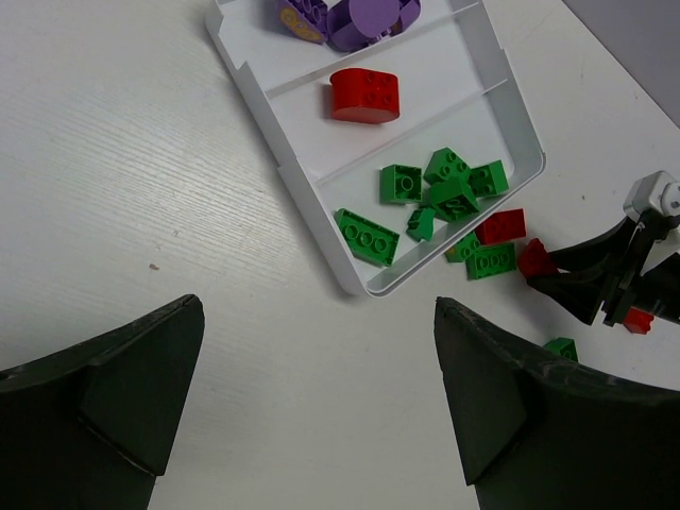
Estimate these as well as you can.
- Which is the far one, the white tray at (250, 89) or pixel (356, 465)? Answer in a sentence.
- Checking the white tray at (250, 89) against pixel (356, 465), the farther from the camera turns out to be pixel (356, 465).
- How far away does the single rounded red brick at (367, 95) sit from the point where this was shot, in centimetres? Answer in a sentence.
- Seen from the camera, the single rounded red brick at (367, 95) lies at a depth of 33.8 cm.
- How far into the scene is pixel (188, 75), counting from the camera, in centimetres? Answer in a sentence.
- The depth of pixel (188, 75) is 31.6 cm.
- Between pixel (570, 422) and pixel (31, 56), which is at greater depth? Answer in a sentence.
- From the camera's viewpoint, the farther of pixel (570, 422) and pixel (31, 56) is pixel (31, 56).
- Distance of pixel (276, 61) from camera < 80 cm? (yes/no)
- yes
